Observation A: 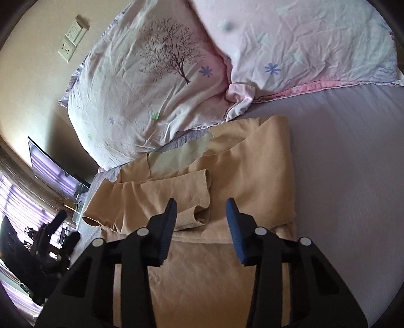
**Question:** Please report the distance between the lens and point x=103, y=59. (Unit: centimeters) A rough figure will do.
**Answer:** 22 cm

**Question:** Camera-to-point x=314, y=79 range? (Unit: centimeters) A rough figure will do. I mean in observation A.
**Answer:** 19 cm

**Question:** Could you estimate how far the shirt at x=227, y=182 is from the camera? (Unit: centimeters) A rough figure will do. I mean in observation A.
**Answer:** 21 cm

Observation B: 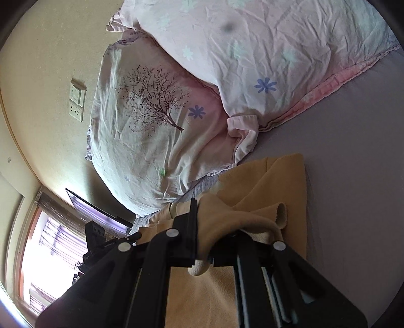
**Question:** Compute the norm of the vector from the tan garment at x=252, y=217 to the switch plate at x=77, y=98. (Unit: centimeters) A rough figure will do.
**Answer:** 64 cm

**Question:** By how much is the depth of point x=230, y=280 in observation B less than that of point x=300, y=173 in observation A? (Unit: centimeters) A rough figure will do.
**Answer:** 3 cm

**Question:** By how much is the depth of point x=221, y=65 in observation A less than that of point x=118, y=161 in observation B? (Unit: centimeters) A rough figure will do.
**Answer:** 6 cm

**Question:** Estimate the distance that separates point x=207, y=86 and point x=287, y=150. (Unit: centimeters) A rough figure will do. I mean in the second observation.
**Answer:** 16 cm

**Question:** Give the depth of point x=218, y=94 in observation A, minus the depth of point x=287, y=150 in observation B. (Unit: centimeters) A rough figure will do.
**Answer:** 11 cm

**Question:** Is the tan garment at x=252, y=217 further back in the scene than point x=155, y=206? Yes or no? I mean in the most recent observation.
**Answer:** no

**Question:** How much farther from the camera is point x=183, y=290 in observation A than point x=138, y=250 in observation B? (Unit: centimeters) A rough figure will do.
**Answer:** 7 cm

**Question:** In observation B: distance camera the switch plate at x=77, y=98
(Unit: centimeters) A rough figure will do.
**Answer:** 39 cm

